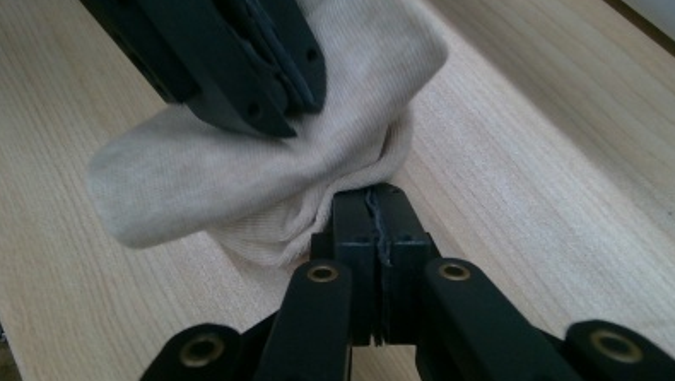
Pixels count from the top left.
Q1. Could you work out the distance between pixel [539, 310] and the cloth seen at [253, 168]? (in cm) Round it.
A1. It's about 9 cm.

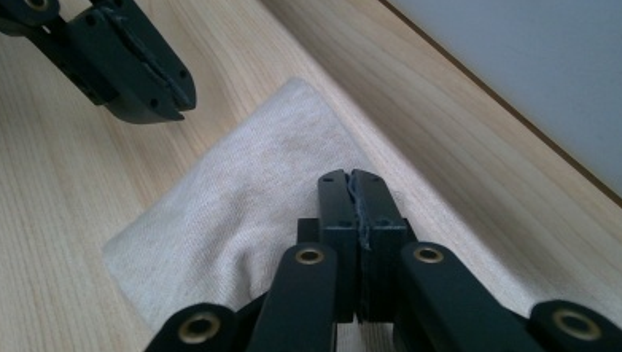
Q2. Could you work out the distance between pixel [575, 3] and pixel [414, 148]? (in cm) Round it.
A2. It's about 6 cm.

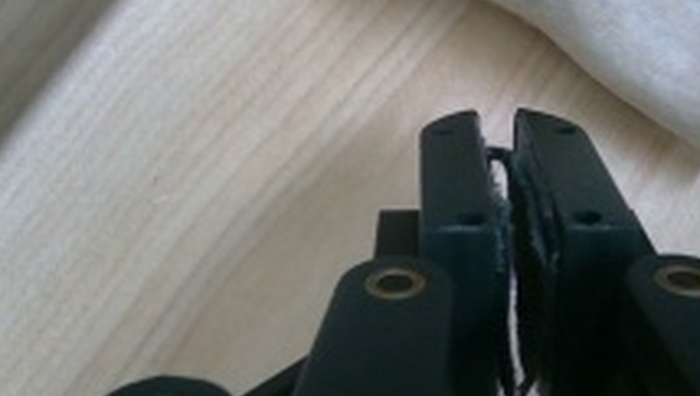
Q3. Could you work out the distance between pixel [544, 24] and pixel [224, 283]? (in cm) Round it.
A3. It's about 7 cm.

